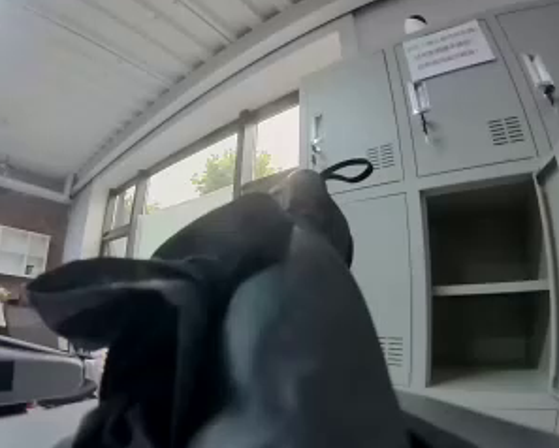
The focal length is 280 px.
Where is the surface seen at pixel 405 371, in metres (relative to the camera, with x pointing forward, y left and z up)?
(0.519, -0.264, -0.303)

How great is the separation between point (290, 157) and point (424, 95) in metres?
1.350

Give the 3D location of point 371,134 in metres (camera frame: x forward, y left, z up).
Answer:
(0.713, -0.240, 0.234)

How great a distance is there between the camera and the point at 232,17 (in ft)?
5.791

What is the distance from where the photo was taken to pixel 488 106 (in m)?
0.548

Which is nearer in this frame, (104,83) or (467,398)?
(467,398)

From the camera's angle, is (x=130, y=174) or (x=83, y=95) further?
(x=130, y=174)

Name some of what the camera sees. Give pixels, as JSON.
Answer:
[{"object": "umbrella", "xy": [241, 368]}]

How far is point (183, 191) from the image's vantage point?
8.863ft

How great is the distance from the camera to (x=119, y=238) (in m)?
3.245

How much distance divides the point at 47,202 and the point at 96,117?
201.9 cm

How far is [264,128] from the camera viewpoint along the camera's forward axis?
2201 millimetres

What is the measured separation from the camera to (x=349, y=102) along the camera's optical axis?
78.0 cm

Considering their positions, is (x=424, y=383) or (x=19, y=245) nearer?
(x=424, y=383)

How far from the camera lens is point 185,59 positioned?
2.105 metres

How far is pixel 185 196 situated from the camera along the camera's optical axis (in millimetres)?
2653

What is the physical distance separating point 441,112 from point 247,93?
1730mm

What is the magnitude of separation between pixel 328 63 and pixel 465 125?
1476 millimetres
